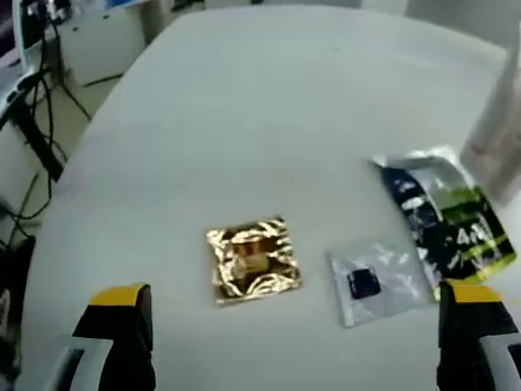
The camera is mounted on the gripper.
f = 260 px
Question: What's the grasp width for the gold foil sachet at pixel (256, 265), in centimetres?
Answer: 6.0

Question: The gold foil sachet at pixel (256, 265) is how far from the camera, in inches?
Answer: 7.1

